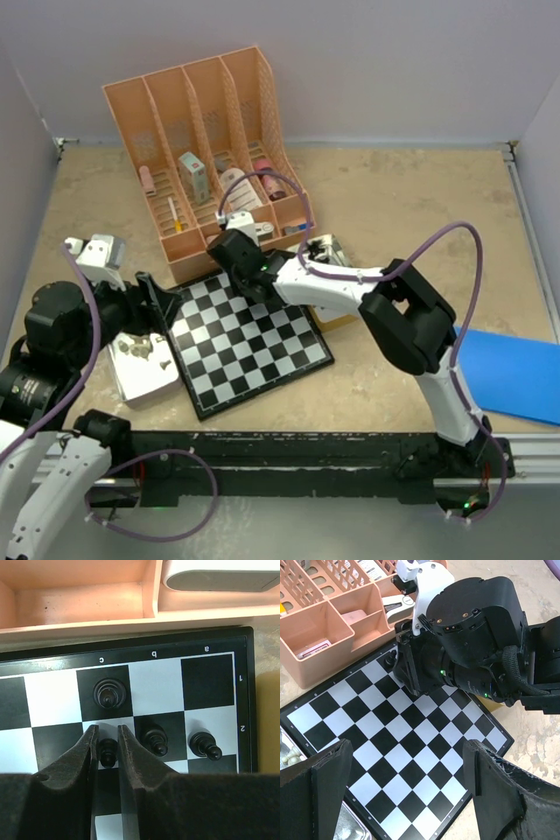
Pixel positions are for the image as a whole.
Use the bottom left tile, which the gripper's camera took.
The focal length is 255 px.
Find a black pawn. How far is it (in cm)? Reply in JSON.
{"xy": [108, 752], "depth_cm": 15.1}
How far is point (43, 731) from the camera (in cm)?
15.6
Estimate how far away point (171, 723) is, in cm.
15.6
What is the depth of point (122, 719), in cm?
15.6
